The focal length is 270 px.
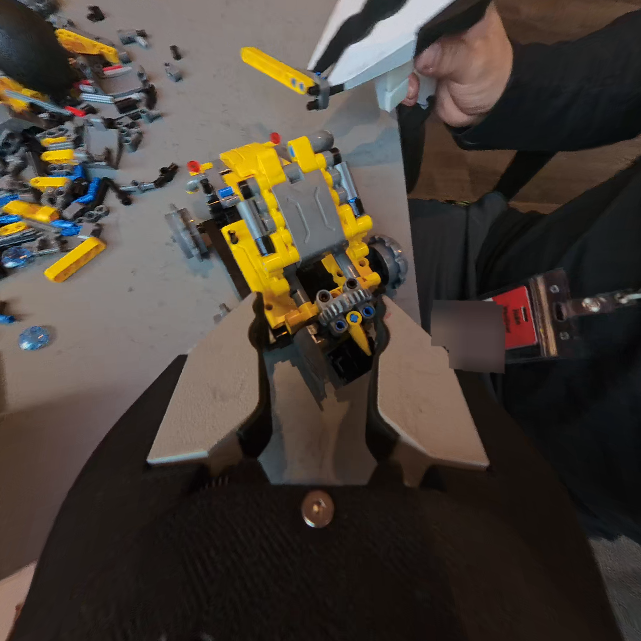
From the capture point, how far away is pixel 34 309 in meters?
0.18

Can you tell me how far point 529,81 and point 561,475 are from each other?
338mm

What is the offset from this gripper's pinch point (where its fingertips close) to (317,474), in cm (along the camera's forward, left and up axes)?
(1.6, 0.1, -11.1)

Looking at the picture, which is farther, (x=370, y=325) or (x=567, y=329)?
(x=567, y=329)

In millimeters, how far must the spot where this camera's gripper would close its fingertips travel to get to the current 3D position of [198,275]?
103

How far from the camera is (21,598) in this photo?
138 millimetres

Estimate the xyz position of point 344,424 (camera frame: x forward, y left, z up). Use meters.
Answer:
(0.179, -0.016, -0.069)

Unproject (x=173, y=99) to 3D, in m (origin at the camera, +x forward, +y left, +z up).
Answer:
(0.243, 0.133, 0.200)

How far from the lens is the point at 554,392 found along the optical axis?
0.22 meters

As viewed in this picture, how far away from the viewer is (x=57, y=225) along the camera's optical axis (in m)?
0.19

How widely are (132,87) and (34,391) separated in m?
0.26

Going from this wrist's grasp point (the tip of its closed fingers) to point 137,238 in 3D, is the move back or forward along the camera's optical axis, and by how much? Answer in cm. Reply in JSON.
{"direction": "forward", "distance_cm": 5.1}

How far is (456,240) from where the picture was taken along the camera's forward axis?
338 millimetres

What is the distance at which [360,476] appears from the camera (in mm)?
170

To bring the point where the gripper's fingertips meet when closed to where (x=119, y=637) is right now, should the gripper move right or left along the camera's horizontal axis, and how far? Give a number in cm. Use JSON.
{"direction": "left", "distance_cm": 2.7}

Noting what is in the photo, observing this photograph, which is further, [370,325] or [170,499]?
[370,325]

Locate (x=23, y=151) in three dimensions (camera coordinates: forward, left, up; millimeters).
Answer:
(208, 229, 130)

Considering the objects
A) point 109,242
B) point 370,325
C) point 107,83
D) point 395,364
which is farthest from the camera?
point 107,83

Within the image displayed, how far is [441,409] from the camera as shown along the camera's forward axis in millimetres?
73

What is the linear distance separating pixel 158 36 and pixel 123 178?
0.561 feet

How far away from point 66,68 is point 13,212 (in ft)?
0.42

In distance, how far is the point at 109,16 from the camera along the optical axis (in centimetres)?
26.5

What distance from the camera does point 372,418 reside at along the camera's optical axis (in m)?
0.07

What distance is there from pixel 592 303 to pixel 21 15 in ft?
1.51

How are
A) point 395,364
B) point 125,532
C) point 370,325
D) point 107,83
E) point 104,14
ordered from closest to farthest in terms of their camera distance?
point 125,532 → point 395,364 → point 370,325 → point 107,83 → point 104,14

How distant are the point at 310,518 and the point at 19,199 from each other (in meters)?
0.29

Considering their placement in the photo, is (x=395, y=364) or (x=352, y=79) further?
(x=352, y=79)
